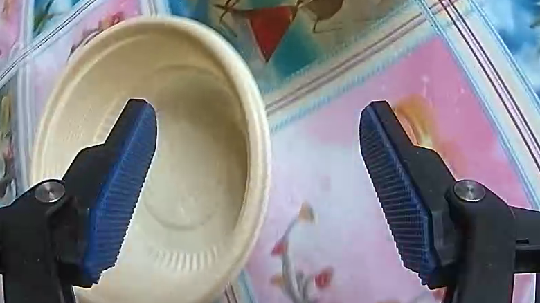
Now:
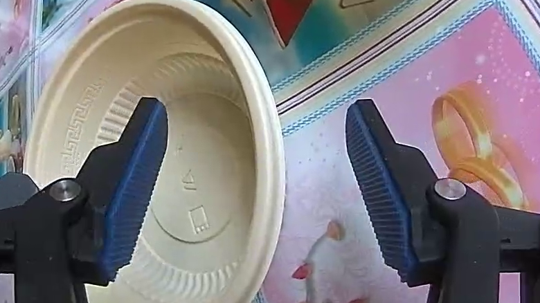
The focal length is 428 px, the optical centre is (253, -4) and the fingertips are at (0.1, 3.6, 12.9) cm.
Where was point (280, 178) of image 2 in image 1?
[268, 174]
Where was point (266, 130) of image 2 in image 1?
[258, 135]
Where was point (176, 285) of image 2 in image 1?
[166, 264]
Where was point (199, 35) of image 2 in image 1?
[195, 52]
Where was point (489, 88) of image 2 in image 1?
[432, 101]
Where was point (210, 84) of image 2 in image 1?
[200, 92]
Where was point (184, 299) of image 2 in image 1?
[173, 276]
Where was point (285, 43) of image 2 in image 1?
[266, 60]
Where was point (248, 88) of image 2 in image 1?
[244, 99]
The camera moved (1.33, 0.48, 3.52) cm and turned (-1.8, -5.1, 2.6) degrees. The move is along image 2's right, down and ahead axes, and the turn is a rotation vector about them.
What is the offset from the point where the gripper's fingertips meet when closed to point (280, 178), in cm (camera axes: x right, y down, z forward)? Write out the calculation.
Match in image 1: (268, 174)
Lens distortion: noticeable, but triangulation still works here
Corrected for the turn = (268, 174) rotated by (1.8, 5.1, -2.6) degrees = (314, 158)
Shift in x = 314 - 280 = 34 px
Pixels from centre = 314 - 253 = 61 px
Depth = (focal length * move right - pixels from centre * move ahead) / shift = (428 * 1.33 - 61 * 3.52) / 34 = (569.24 - 214.72) / 34 = 354.52 / 34 = 10.4 cm
Right of the camera ~ 0.7 cm
Down from the camera ~ 4.7 cm
Offset = (right, down, depth) - fingertips = (0.7, 4.7, 10.4) - (0.1, 3.6, 12.9) = (0.6, 1.1, -2.5) cm
Between the fingers? maybe
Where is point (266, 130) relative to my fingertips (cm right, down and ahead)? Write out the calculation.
Match in image 1: (258, 135)
Lens distortion: small
Corrected for the turn = (258, 135) rotated by (1.8, 5.1, -2.6) degrees = (302, 120)
Shift in x = 302 - 266 = 36 px
Pixels from centre = 302 - 253 = 49 px
Depth = (focal length * move right - pixels from centre * move ahead) / shift = (428 * 1.33 - 49 * 3.52) / 36 = (569.24 - 172.48) / 36 = 396.76 / 36 = 11.0 cm
Right of the camera ~ 0.4 cm
Down from the camera ~ 3.6 cm
Offset = (right, down, depth) - fingertips = (0.4, 3.6, 11.0) - (0.1, 3.6, 12.9) = (0.3, 0.0, -1.9) cm
Between the fingers? yes
